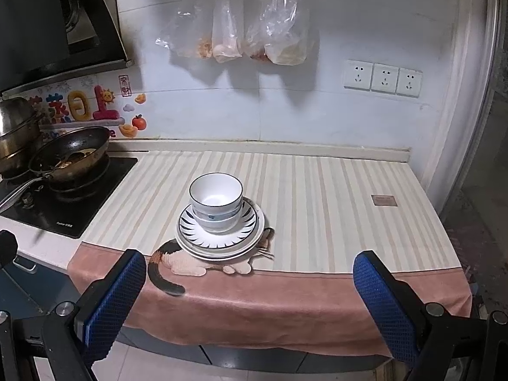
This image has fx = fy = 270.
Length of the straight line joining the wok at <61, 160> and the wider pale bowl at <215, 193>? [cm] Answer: They're about 65.5 cm apart.
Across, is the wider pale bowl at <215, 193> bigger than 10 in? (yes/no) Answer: No.
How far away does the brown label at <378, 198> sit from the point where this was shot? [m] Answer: 0.735 m from the camera.
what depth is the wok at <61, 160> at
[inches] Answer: I'd say 31.8 in.
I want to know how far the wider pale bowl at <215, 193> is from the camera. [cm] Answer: The depth is 61.7 cm.
